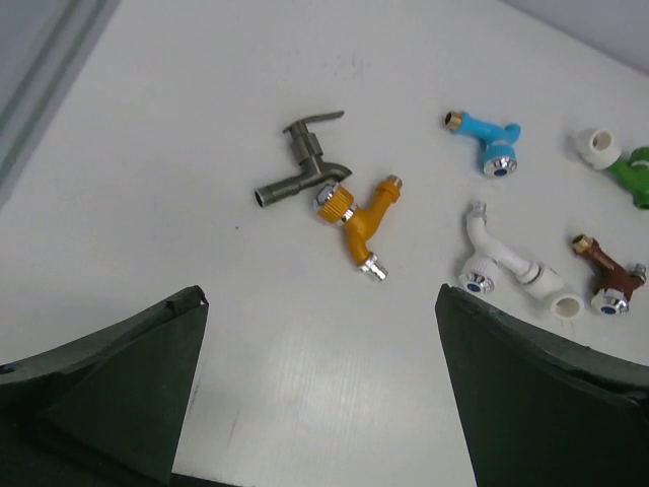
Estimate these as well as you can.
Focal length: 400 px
The gripper's remaining advance to be level with the grey faucet at (318,171) is 24 cm.
